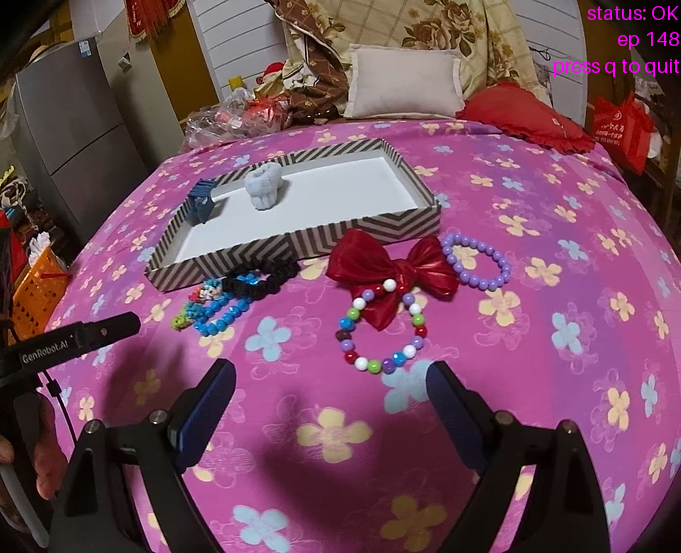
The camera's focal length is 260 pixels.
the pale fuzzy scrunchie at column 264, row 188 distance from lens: 31 centimeters
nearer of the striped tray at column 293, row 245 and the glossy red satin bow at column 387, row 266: the glossy red satin bow
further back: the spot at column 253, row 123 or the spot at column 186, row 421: the spot at column 253, row 123
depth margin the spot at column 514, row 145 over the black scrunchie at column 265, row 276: 13 centimeters
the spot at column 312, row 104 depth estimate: 71 centimeters
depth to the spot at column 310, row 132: 58 centimeters
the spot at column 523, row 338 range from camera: 16 centimeters
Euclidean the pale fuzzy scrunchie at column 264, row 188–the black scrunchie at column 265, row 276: 13 centimeters
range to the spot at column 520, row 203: 26 centimeters
